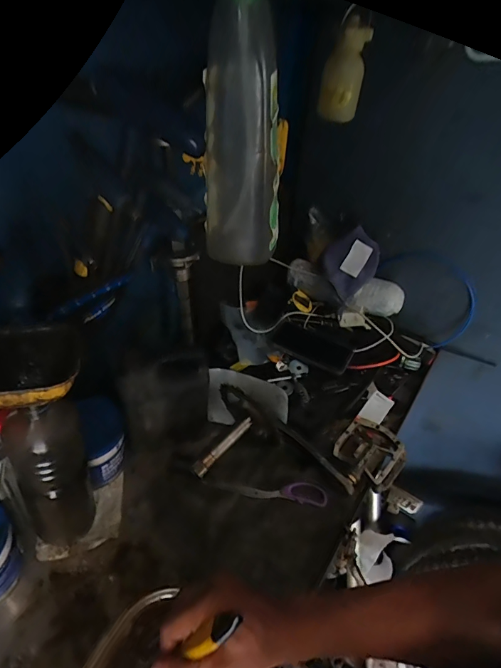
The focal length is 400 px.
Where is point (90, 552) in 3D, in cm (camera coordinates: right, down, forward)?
(-21.5, 29.4, 53.5)

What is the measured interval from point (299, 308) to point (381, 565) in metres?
0.748

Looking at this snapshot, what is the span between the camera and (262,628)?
1.182 feet

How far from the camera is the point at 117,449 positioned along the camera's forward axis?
578 mm

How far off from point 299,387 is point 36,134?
52.7cm

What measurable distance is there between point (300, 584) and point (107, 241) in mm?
495

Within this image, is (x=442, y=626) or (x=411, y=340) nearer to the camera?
(x=442, y=626)

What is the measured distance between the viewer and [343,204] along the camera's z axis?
33.20 inches

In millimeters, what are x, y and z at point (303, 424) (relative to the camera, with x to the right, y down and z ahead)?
(89, 152, 670)

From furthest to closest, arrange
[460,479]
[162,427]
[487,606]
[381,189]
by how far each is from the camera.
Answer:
[460,479]
[381,189]
[162,427]
[487,606]

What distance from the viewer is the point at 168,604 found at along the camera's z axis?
49.0 cm

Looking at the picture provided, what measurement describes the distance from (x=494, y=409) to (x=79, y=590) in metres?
0.885

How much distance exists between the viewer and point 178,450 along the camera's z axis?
26.02 inches

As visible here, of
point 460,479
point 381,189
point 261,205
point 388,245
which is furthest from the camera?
point 460,479

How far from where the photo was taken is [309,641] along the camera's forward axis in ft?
1.206

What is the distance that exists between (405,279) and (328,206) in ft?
0.846

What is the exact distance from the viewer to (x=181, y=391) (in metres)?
0.581

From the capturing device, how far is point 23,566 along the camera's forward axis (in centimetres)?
51.7

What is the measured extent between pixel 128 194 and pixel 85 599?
1.645ft

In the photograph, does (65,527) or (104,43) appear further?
(65,527)

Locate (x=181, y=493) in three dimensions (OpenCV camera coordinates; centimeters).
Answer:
(-10.3, 23.8, 59.8)

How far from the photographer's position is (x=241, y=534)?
57.3 cm

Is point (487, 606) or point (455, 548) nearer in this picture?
point (487, 606)
